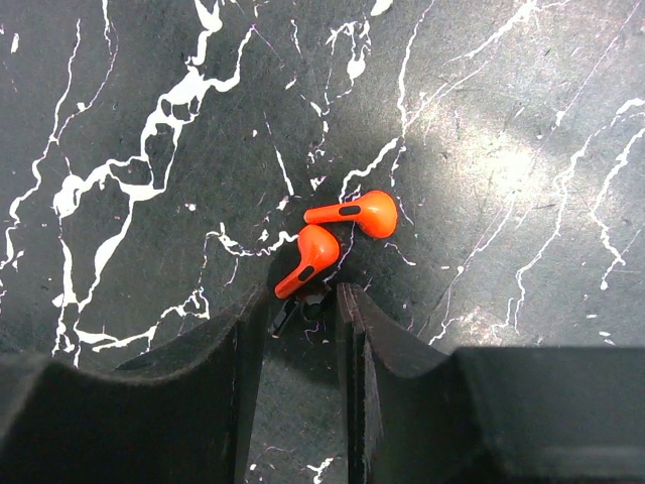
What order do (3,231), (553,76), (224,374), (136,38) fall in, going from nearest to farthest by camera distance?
(224,374) → (553,76) → (136,38) → (3,231)

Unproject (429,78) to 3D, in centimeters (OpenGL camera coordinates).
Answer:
(3.6, 5.6, -13.3)

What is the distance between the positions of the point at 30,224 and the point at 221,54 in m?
0.116

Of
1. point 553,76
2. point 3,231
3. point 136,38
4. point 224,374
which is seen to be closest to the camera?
point 224,374

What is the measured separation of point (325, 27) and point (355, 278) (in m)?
0.090

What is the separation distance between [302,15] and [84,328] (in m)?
0.163

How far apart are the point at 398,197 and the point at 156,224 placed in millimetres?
98

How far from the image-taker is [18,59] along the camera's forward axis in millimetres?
161

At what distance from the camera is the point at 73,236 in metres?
0.172

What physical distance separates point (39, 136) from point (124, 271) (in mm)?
67

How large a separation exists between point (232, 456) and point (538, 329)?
11.5 centimetres

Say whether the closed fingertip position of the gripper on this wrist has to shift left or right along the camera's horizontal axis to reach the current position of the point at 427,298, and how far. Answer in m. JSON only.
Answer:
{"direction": "right", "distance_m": 0.047}

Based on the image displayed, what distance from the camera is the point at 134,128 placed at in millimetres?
157

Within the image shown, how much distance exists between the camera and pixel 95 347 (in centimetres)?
18.2

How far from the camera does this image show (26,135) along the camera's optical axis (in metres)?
0.167

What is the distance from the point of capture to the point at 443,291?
0.146 m

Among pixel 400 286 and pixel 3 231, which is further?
pixel 3 231

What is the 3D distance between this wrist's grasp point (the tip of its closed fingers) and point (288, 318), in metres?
0.016

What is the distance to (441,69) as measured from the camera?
0.431 feet

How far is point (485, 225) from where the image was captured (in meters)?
0.138

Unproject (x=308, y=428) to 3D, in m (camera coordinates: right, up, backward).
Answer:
(-0.006, -0.078, -0.168)

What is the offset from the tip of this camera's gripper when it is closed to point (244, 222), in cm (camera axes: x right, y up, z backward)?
(-2.3, 2.6, -0.6)

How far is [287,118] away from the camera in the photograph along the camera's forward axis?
14.4 cm

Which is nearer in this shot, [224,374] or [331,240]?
[224,374]

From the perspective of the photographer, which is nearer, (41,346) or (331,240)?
(331,240)

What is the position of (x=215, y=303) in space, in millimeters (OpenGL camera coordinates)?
(-45, -24, -165)

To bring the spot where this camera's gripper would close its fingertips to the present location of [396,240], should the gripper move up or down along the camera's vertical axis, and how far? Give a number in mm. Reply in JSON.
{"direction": "up", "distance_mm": 19}
